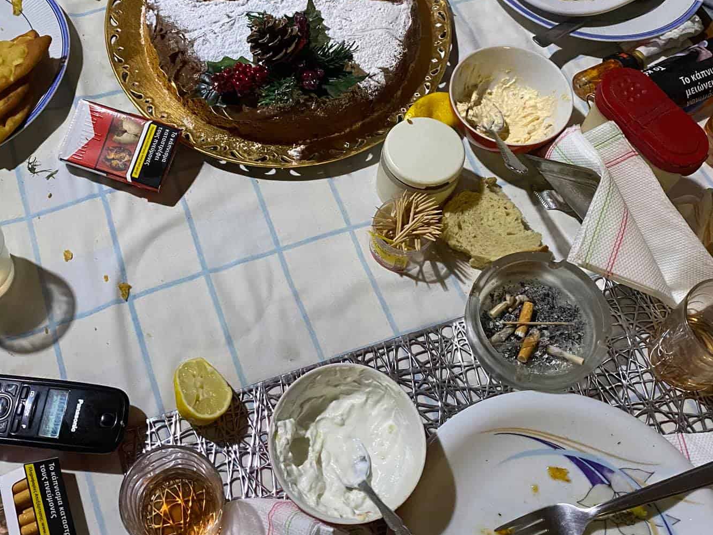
From the lens, the gold cake tray seen at [227, 140] is about 0.671 meters away.
By my estimate, the cake seen at [283, 20] is 0.660 meters from the camera.
